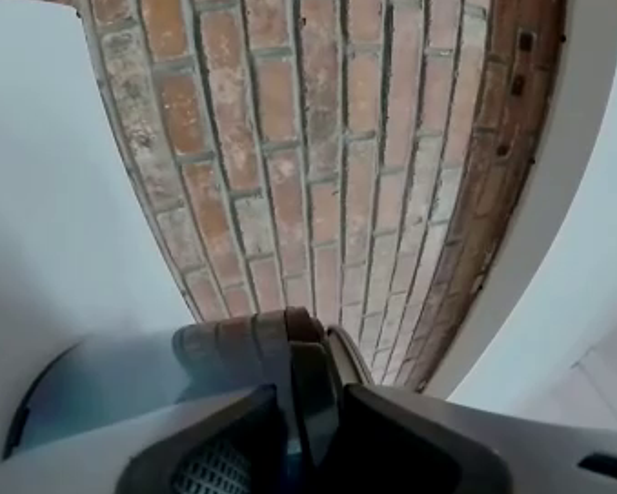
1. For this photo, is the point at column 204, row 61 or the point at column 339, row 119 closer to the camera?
point at column 204, row 61
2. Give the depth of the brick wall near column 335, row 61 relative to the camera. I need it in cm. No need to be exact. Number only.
31
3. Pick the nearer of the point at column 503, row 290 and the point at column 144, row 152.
point at column 144, row 152
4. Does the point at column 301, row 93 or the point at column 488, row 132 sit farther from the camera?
point at column 488, row 132
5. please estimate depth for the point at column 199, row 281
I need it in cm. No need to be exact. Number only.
47
